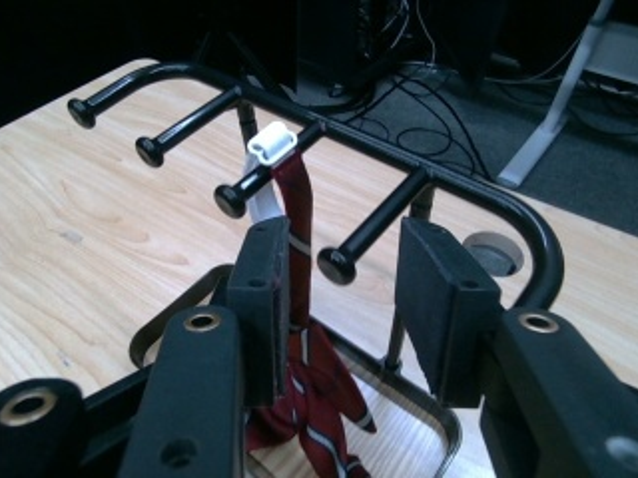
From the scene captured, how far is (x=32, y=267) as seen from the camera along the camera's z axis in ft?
1.192

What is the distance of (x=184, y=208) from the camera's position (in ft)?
1.338

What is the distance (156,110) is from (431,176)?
469 mm

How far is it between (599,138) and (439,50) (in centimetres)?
69.0

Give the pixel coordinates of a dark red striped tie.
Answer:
(300, 212)

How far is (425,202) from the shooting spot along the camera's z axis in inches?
5.99

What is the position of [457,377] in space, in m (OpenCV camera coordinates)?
(0.025, 0.025, 0.080)

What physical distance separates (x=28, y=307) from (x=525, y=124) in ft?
5.401

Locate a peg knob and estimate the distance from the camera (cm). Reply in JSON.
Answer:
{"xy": [335, 265], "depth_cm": 12.1}

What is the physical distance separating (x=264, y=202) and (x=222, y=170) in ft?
0.992

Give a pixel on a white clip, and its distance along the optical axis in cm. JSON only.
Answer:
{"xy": [272, 140], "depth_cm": 14.3}

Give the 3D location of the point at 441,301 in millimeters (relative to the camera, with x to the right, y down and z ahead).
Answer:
(22, 11, 80)

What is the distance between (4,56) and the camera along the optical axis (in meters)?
1.011

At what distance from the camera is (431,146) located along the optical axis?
150.1cm

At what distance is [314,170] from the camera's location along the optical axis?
17.32 inches

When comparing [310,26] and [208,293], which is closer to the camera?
[208,293]

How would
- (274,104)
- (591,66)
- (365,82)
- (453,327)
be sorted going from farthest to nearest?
(365,82) > (591,66) > (274,104) > (453,327)

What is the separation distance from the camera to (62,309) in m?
0.334

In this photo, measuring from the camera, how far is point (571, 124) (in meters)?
1.576

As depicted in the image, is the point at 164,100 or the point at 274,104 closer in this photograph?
the point at 274,104
